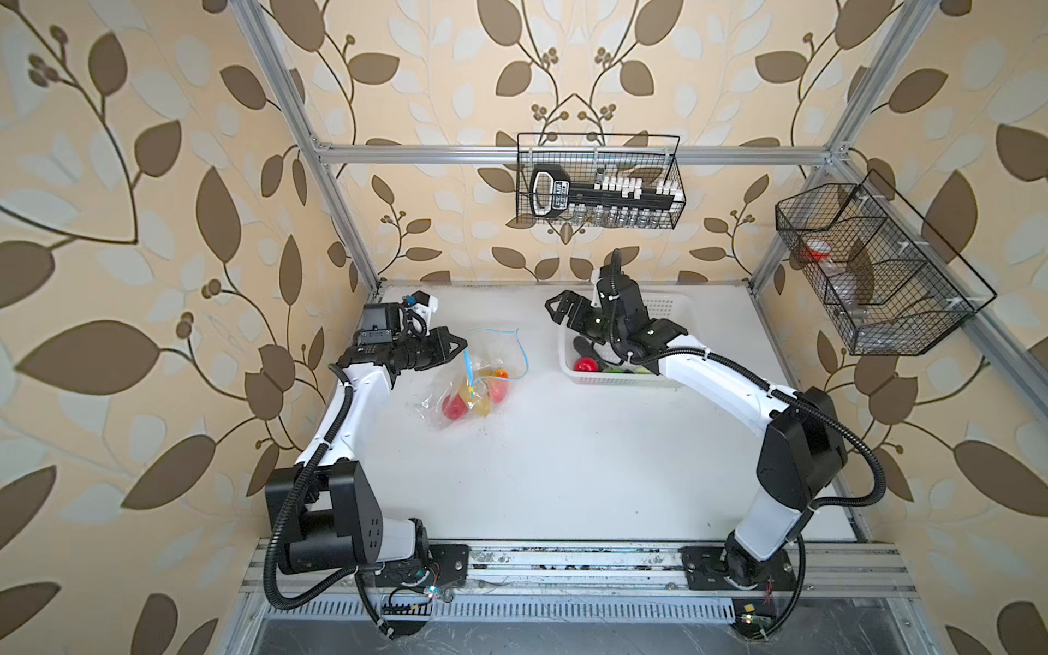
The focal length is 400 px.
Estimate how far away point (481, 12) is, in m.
0.745
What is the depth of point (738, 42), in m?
0.774
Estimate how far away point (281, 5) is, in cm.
74.1
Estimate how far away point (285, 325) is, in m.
0.863
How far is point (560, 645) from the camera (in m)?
0.680
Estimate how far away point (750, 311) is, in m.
1.165
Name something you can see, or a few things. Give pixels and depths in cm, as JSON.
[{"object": "red toy tomato", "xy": [586, 364], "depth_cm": 96.6}, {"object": "red capped clear bottle", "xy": [817, 250], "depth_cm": 82.1}, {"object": "aluminium base rail", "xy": [859, 581], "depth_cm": 74.2}]
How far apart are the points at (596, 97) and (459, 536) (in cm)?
94.2
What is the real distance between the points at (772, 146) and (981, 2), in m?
0.346
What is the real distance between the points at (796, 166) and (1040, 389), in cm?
64.4
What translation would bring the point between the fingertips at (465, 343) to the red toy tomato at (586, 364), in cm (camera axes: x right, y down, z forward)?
26.7, 5.7, 12.9
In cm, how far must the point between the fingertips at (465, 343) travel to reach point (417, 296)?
14.0
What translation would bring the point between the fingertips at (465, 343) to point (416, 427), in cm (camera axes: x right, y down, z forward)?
-12.6, 19.3, 7.6
